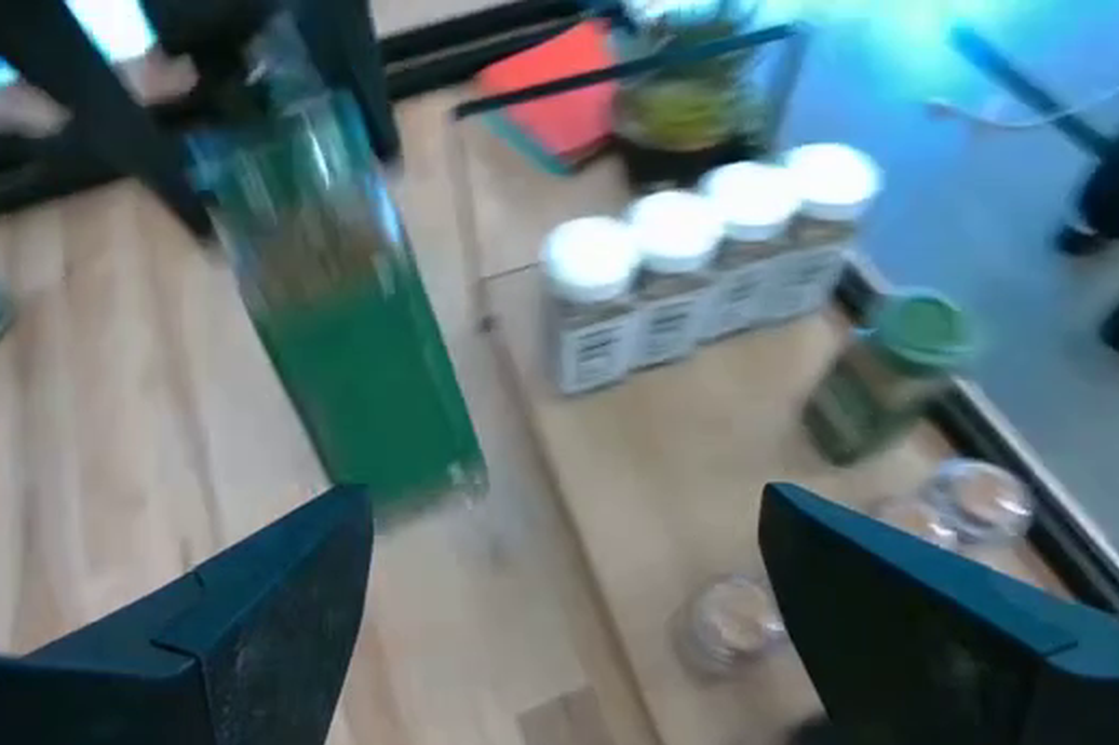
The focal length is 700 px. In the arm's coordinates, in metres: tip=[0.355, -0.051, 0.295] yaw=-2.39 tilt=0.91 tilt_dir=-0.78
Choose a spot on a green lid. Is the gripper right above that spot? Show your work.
Green lid: at (925, 333)
Going straight down, the gripper lands at: (551, 730)
Offset right in the picture ~ 0.168 m
Offset up in the picture ~ 0.144 m
Picture right, in the arm's axes = (cos(yaw), sin(yaw)) = (cos(-2.39), sin(-2.39)) = (-0.731, -0.683)
Picture up, in the arm's axes = (-sin(yaw), cos(yaw)) = (0.683, -0.731)
Move = offset right * picture right + offset up * picture up = 0.168 * (-0.731, -0.683) + 0.144 * (0.683, -0.731) = (-0.024, -0.220) m
Target = tip + move = (0.355, -0.051) + (-0.024, -0.220) = (0.331, -0.271) m
Length of the move = sqrt((-0.024)**2 + (-0.220)**2) = 0.221 m
Lined up (within 0.02 m)? 0.221 >= 0.02, so no
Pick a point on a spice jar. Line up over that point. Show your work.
Spice jar: at (588, 258)
Going straight down, the gripper lands at: (551, 730)
Offset right in the picture ~ 0.022 m
Offset up in the picture ~ 0.193 m
Picture right, in the arm's axes = (cos(yaw), sin(yaw)) = (cos(-2.39), sin(-2.39)) = (-0.731, -0.683)
Picture up, in the arm's axes = (-sin(yaw), cos(yaw)) = (0.683, -0.731)
Move = offset right * picture right + offset up * picture up = 0.022 * (-0.731, -0.683) + 0.193 * (0.683, -0.731) = (0.116, -0.156) m
Target = tip + move = (0.355, -0.051) + (0.116, -0.156) = (0.471, -0.207) m
Length of the move = sqrt(0.116**2 + (-0.156)**2) = 0.194 m
Already lined up (within 0.02 m)? 0.194 >= 0.02, so no
